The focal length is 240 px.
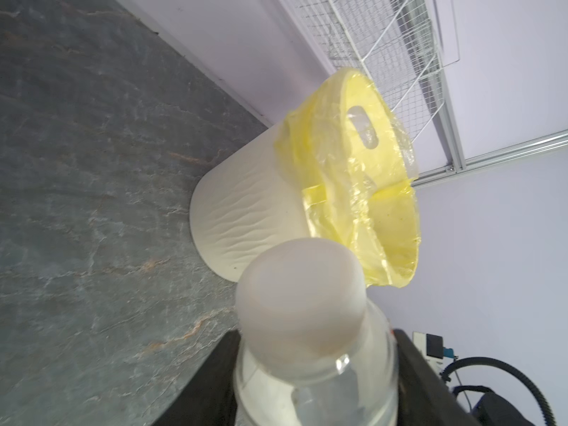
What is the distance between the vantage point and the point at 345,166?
0.205 meters

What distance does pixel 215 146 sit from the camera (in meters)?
0.486

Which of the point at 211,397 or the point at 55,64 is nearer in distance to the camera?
the point at 211,397

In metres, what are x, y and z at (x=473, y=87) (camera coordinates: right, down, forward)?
(0.435, -0.269, 0.499)

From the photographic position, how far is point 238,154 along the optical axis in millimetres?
370

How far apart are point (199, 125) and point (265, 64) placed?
0.620 feet

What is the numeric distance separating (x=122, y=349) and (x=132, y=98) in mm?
328

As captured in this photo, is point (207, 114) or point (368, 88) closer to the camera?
point (368, 88)

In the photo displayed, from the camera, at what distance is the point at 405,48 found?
452 mm

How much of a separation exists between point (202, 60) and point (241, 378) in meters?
0.564

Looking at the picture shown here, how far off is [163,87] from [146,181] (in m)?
0.166

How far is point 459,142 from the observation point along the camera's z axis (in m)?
0.625

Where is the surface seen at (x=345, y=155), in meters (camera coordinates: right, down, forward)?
(0.055, -0.048, 0.205)

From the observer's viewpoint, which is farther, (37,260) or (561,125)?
(561,125)

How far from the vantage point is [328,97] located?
0.234m

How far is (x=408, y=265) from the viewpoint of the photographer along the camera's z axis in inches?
12.70

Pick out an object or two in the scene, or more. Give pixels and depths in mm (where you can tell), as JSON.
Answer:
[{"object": "bin", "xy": [246, 206], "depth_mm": 311}, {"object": "clear plastic bottle", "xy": [308, 332]}]

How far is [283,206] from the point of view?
265 millimetres
